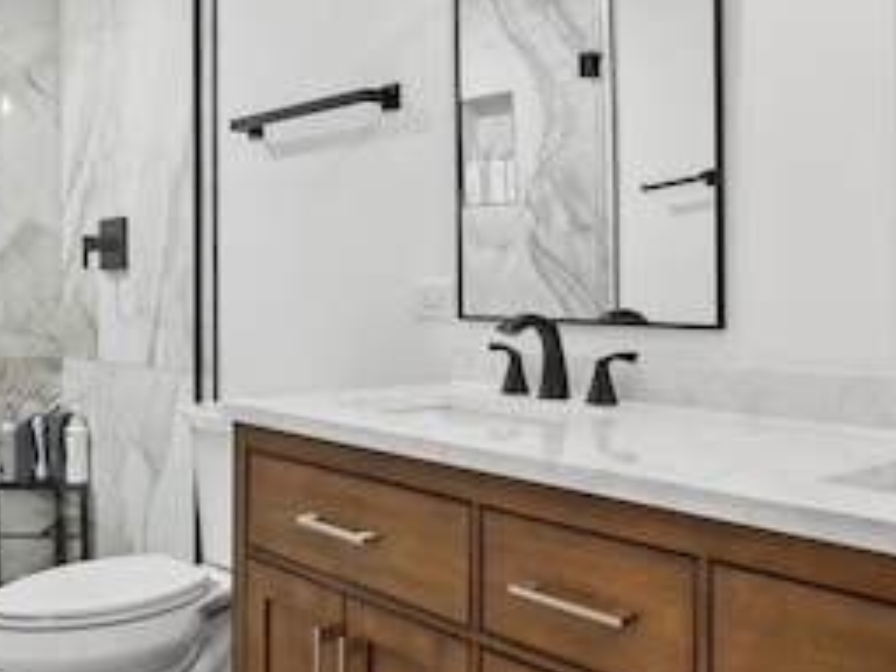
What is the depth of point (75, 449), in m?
3.547
